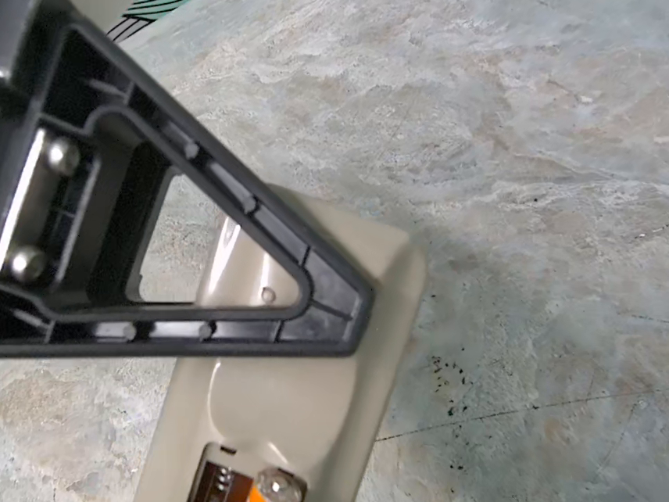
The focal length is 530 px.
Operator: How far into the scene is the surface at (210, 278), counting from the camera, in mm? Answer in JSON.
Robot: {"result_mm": 116}
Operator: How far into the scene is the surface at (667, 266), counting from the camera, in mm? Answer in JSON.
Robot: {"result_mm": 320}
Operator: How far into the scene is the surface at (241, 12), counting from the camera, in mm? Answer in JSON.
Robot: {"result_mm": 545}
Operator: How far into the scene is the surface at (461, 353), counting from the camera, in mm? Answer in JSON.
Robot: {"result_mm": 297}
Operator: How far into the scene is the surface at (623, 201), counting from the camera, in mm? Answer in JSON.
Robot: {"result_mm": 350}
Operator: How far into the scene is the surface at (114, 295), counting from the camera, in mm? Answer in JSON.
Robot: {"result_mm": 125}
